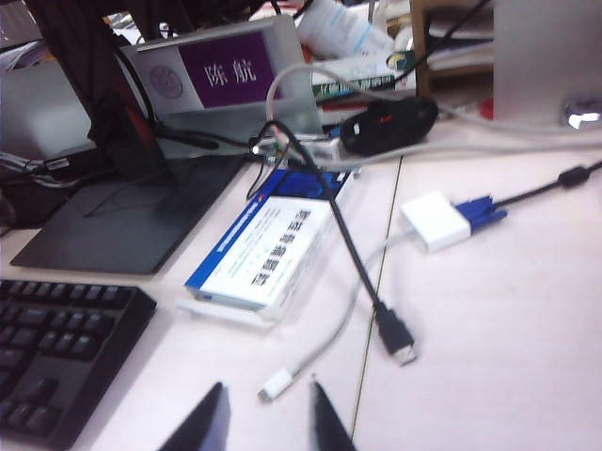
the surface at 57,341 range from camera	14.3 in
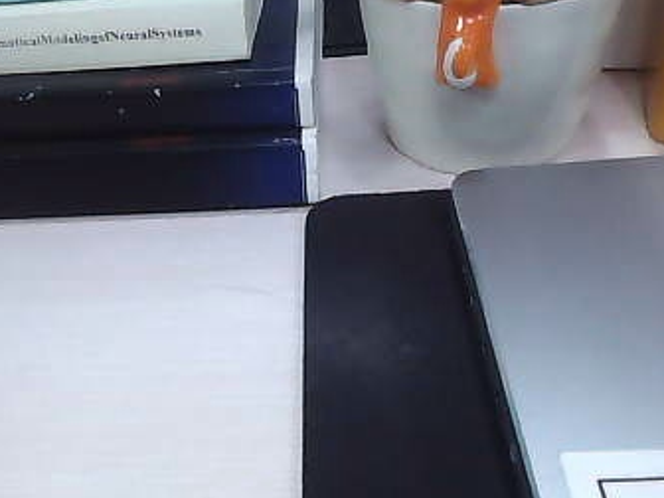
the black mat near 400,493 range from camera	9.2 in
